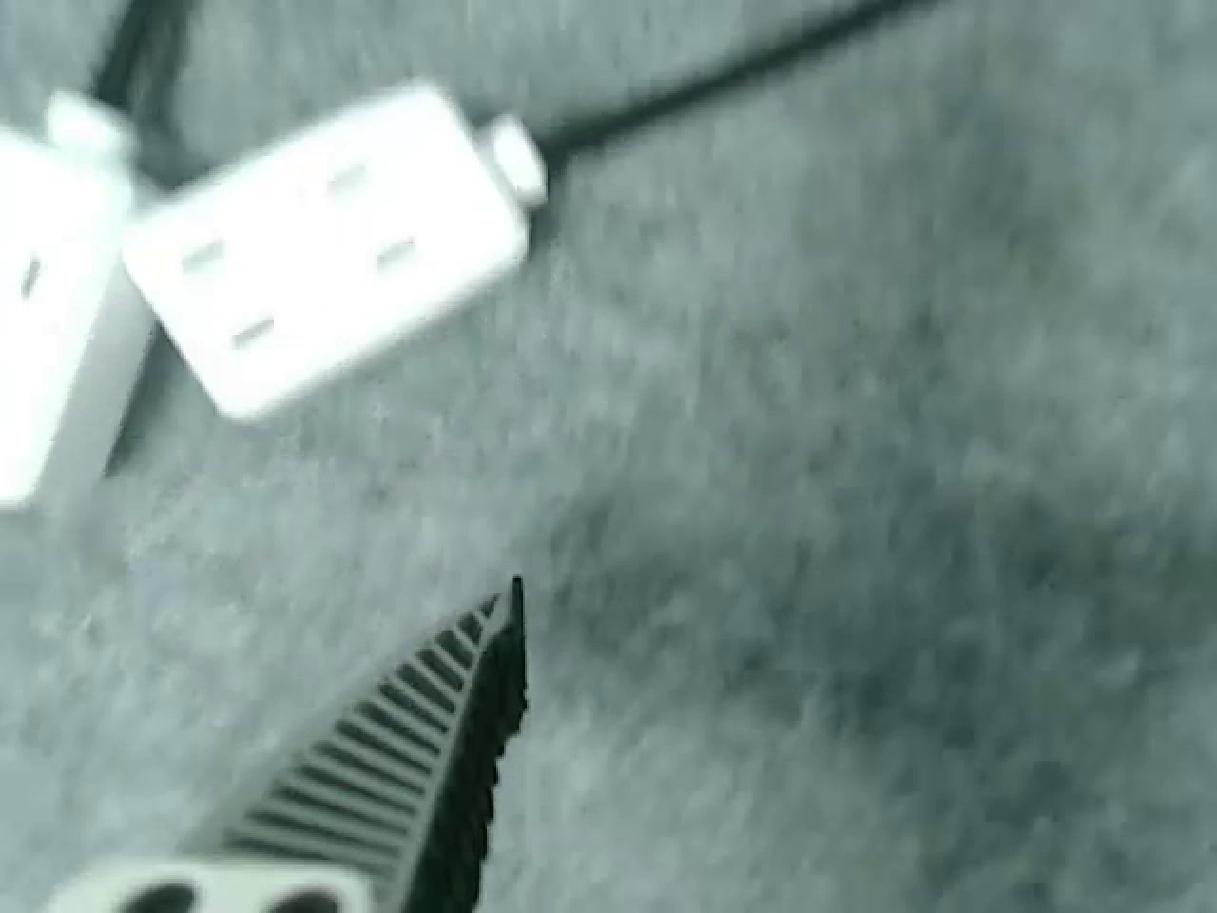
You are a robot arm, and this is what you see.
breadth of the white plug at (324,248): 1.2 inches
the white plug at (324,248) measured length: 2.3 inches
